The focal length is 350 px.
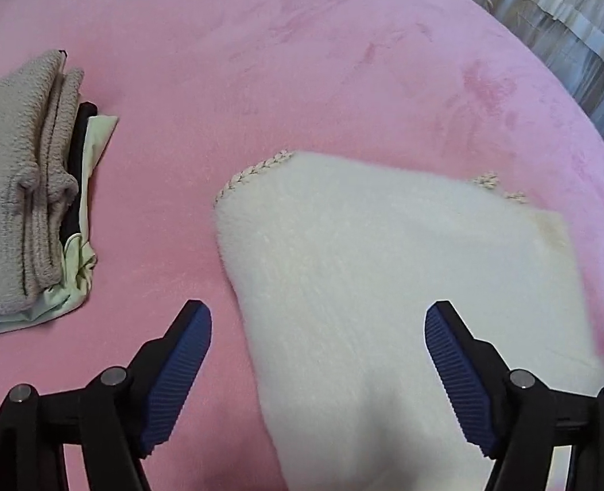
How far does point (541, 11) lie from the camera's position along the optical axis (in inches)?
29.02

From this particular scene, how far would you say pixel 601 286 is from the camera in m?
0.295

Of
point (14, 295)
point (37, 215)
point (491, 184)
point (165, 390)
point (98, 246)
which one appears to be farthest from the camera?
point (491, 184)

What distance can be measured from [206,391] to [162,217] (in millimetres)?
163

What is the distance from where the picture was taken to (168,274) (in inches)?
11.44

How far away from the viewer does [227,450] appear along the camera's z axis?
0.756 ft

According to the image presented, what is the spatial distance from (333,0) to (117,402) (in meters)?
0.671

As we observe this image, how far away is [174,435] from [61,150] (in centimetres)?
27.3

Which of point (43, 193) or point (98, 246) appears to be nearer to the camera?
point (43, 193)

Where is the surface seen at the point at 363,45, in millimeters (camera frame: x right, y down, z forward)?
(90, -293, 455)

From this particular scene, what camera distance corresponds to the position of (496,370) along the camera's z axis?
0.075 metres

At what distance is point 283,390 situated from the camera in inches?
8.66

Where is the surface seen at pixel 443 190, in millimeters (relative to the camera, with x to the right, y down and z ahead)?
(127, -48, 298)

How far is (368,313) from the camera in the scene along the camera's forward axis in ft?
0.778

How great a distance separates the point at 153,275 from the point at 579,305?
0.410m

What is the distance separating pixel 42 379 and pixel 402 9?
2.464 ft

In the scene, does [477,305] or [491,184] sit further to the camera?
[491,184]

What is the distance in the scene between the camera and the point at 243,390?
0.253 meters

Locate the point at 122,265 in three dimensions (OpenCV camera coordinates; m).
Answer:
(-0.161, 0.021, 0.290)

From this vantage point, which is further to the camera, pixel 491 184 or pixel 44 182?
pixel 491 184

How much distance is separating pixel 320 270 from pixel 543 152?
14.18 inches

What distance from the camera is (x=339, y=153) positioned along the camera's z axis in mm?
356

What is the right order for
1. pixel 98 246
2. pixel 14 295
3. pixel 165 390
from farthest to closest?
pixel 98 246
pixel 14 295
pixel 165 390
